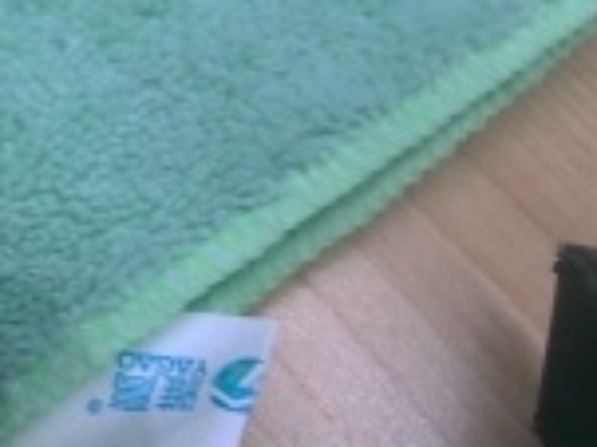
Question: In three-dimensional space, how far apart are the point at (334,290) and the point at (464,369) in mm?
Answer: 19

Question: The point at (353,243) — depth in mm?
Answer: 119

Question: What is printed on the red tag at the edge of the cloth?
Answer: The tag is white, with blue and green printing.

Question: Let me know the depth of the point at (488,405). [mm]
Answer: 112

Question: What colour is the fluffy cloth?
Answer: The cloth is green, with a brighter green stitched edge.

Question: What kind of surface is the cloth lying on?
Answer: It is lying on a light brown wooden surface.

